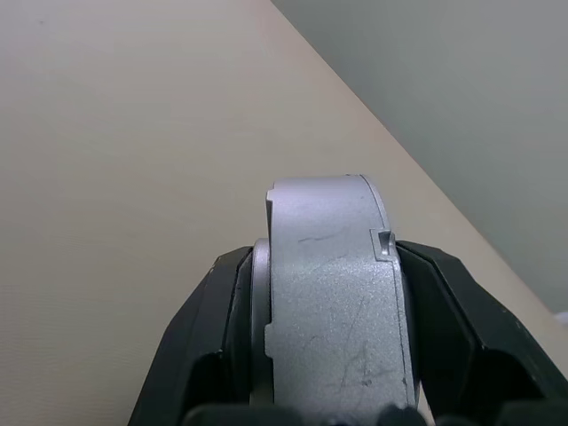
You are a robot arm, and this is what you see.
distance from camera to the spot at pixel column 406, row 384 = 6.6 centimetres
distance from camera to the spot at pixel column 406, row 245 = 8.7 centimetres
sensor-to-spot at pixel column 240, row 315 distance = 7.0 centimetres
